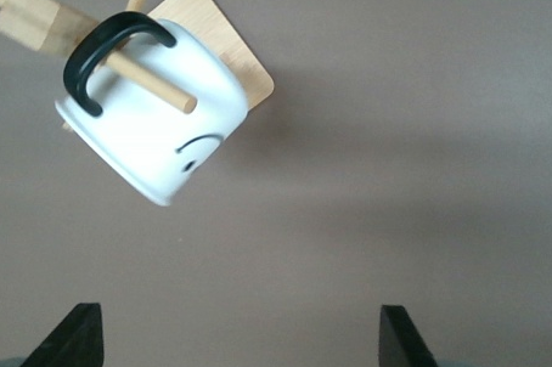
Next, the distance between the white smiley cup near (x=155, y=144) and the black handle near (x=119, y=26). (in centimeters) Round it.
About 7 centimetres.

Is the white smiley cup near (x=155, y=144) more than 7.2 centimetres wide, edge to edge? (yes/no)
Yes.

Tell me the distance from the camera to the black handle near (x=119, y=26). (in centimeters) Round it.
About 24 centimetres.

